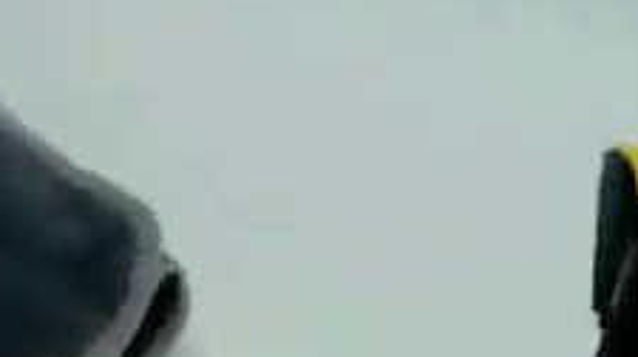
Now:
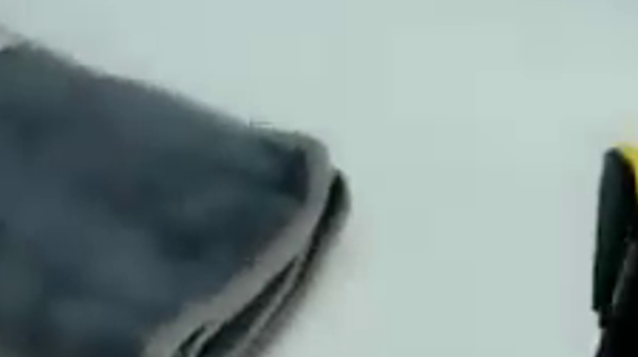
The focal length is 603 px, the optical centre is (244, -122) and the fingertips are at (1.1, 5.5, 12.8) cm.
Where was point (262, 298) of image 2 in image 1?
out of view
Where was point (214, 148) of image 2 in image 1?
[1, 191]
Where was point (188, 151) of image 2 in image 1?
out of view
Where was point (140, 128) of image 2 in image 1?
out of view
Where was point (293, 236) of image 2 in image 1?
out of view
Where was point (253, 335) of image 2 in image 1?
out of view
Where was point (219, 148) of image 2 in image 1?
[8, 193]
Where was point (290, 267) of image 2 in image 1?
out of view
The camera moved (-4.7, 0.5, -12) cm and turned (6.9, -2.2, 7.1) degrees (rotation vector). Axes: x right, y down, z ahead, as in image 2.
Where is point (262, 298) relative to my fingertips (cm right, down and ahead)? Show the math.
Same point in image 1: out of view, so can't triangulate
Depth ≈ 20.8 cm
Right of the camera ≈ 0.7 cm
Down from the camera ≈ 17.7 cm
Offset = (right, down, depth) − fingertips = (0.7, 17.7, 20.8) − (1.1, 5.5, 12.8) = (-0.4, 12.2, 8.0) cm
Between the fingers? no
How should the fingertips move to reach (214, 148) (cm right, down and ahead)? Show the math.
Same point in image 1: (1, 191)
Lens distortion: too large to triangulate
Depth ≈ 29.6 cm
Right of the camera ≈ -1.6 cm
Down from the camera ≈ 14.3 cm
Offset = (right, down, depth) − fingertips = (-1.6, 14.3, 29.6) − (1.1, 5.5, 12.8) = (-2.7, 8.8, 16.8) cm
Between the fingers? no
